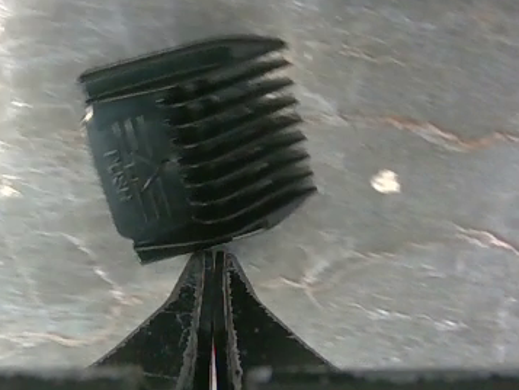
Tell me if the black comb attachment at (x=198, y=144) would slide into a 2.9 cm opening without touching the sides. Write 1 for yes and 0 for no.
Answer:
0
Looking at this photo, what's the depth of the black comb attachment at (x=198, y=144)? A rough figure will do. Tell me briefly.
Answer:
The black comb attachment at (x=198, y=144) sits 13 cm from the camera.
